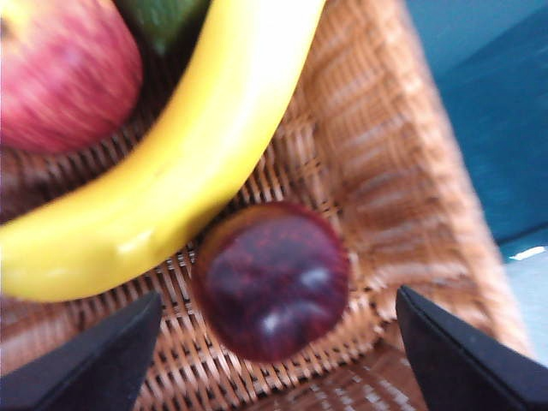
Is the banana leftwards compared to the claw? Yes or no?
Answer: Yes.
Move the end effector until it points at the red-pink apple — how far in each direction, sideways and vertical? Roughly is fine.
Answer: Left: 7 cm, then up: 7 cm.
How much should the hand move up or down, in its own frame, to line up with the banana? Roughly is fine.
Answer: Up: 3 cm.
